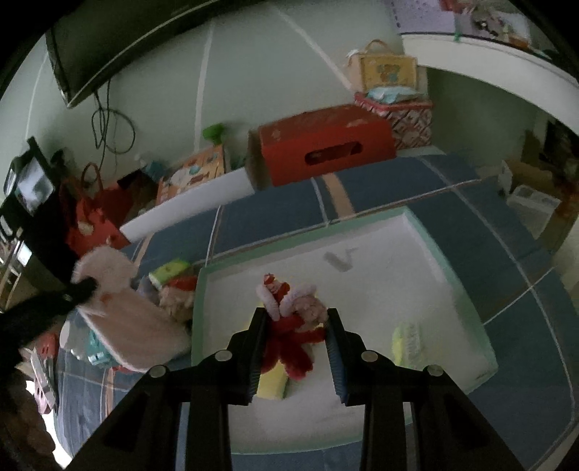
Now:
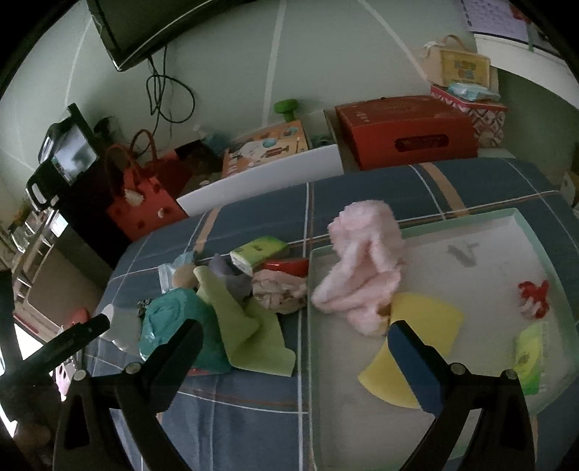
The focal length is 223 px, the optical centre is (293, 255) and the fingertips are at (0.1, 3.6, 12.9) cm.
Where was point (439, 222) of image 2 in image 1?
[318, 230]
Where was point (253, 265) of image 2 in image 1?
[162, 284]
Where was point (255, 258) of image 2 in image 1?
[164, 278]
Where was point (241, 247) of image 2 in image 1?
[157, 269]
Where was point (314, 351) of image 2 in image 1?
[197, 353]
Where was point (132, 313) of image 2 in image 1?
[84, 329]
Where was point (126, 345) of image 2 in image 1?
[81, 353]
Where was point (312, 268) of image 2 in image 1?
[201, 283]
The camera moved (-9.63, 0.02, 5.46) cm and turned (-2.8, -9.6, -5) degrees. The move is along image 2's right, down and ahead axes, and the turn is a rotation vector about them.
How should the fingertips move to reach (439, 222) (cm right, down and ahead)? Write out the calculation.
Match in image 1: (318, 230)
Lens distortion: too large to triangulate
Depth: about 21.0 cm
Right of the camera: about 16.5 cm
Down from the camera: about -3.7 cm
Offset = (right, down, depth) - fingertips = (16.5, -3.7, 21.0) - (0.1, 3.6, 12.9) = (16.4, -7.3, 8.1) cm
Would the fingertips close on that exact spot? no
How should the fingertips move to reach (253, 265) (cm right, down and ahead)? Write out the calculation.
Match in image 1: (162, 284)
Lens distortion: too large to triangulate
Depth: about 25.7 cm
Right of the camera = (x - centre x) * depth / focal length = (253 - 293) * 25.7 / 223 = -4.6 cm
Down from the camera = (y - centre y) * depth / focal length = (265 - 255) * 25.7 / 223 = 1.2 cm
Offset = (right, down, depth) - fingertips = (-4.6, 1.2, 25.7) - (0.1, 3.6, 12.9) = (-4.7, -2.4, 12.8) cm
Would the fingertips close on that exact spot? no
